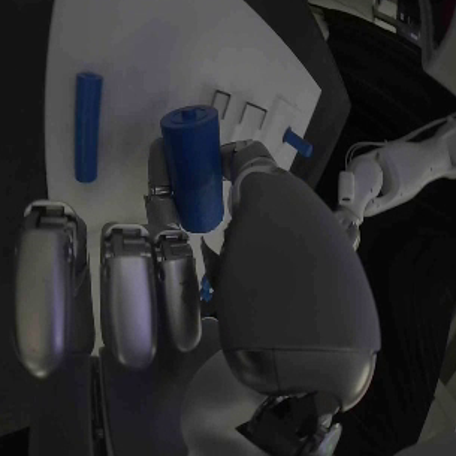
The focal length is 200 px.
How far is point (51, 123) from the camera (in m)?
0.096
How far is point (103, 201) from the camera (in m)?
0.149
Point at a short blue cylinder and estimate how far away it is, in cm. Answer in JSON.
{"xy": [87, 106], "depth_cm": 9.4}
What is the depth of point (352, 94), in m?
0.987
